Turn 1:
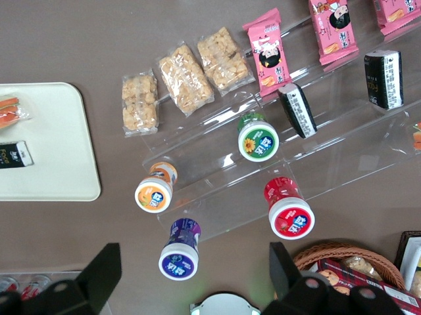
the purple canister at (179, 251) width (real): 2.0 in
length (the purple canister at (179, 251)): 3.7 in
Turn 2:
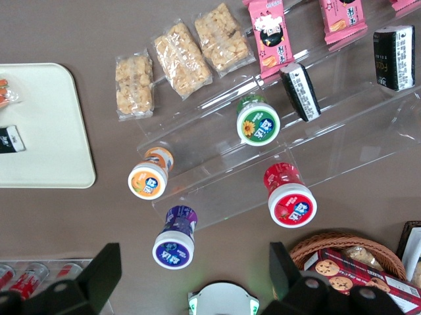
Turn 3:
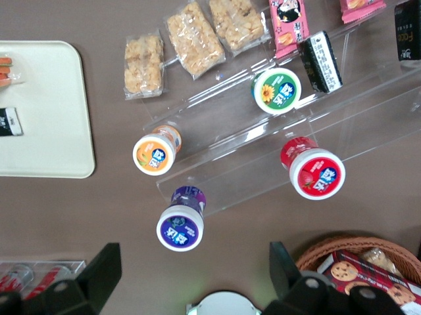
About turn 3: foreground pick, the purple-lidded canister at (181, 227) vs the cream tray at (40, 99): The purple-lidded canister
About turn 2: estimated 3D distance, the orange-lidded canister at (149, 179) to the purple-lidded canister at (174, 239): 3.7 in
